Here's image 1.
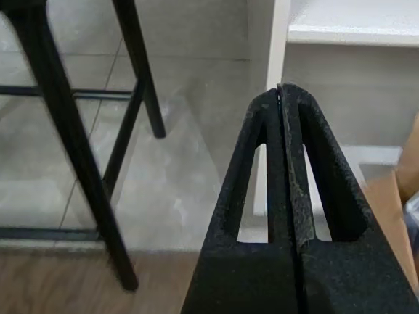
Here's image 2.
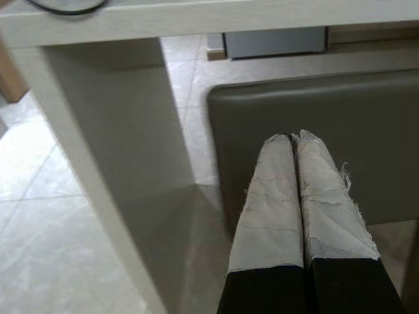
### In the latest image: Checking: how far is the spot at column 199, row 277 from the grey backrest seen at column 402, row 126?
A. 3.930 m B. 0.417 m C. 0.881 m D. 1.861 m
C

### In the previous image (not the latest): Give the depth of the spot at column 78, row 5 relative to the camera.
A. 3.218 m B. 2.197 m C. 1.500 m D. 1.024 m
C

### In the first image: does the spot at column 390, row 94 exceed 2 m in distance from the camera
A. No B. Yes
A

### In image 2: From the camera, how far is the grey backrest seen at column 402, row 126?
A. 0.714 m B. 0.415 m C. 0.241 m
B

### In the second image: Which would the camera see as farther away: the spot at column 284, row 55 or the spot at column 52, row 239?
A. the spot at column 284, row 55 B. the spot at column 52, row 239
A

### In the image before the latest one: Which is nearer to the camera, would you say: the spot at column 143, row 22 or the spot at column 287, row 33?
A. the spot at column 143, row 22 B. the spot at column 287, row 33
B

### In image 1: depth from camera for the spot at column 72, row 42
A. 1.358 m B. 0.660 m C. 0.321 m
A

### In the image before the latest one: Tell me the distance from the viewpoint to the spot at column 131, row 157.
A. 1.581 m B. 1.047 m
B

